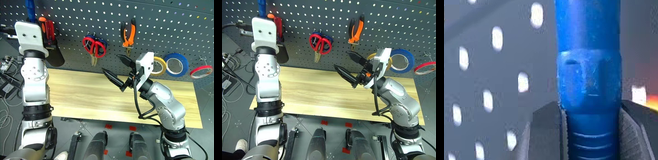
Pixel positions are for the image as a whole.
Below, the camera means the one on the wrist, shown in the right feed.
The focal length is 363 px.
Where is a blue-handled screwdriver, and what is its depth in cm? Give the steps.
Location: (587, 14)
Endpoints: (558, 81), (620, 81)
Size in the image = 620 - 558 = 62 px
Real size ~ 1.6 cm
Distance from the camera = focal length * real size / size in the image = 363 * 1.6 / 62 = 9.4 cm
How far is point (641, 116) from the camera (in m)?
0.083
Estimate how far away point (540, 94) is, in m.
0.168
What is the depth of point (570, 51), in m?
0.094
